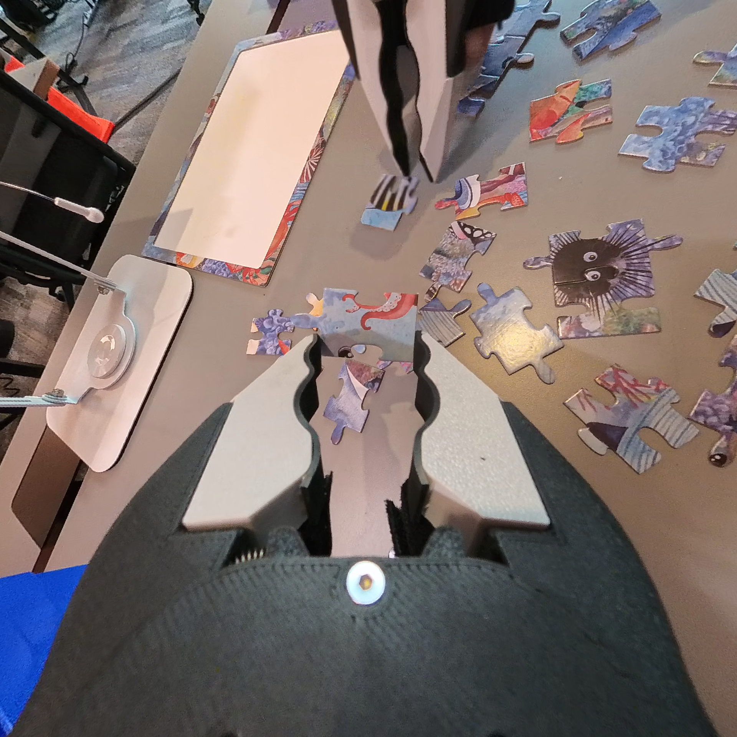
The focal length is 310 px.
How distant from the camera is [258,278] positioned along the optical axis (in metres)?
0.288

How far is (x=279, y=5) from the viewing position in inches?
14.91

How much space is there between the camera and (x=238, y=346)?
0.281 metres

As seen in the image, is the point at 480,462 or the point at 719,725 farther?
the point at 719,725

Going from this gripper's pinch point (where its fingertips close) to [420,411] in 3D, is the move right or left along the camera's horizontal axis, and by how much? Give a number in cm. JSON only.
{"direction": "right", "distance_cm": 1.9}

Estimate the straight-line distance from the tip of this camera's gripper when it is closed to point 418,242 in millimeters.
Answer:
119

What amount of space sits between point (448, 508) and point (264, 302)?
25.9cm

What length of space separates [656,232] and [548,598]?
0.216 m

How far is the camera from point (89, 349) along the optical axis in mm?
353

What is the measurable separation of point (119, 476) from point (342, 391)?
0.254m

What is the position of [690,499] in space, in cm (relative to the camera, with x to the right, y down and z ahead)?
(15.2, 6.2, 14.5)

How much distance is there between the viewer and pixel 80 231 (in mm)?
1063

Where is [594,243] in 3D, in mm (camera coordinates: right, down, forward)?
(134, -75, 184)

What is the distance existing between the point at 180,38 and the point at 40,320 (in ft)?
7.388

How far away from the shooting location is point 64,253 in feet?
3.409

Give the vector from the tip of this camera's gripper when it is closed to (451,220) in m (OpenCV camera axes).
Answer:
(0.061, -0.092, 0.074)

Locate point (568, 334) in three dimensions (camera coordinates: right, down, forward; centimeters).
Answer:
(11.6, -2.0, 18.0)

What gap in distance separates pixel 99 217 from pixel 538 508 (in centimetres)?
33.1

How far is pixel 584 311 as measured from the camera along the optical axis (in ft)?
0.590

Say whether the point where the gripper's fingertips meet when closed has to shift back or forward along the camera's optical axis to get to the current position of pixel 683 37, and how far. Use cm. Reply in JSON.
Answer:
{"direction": "forward", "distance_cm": 3.9}

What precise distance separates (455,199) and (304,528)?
25.6 centimetres

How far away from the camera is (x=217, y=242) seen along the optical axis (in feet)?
1.069

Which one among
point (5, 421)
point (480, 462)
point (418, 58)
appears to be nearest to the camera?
point (480, 462)

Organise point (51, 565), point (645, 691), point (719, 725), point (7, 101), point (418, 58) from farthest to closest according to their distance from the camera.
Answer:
point (7, 101)
point (51, 565)
point (418, 58)
point (719, 725)
point (645, 691)

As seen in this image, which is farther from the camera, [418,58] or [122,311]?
[122,311]

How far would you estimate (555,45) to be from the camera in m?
0.224
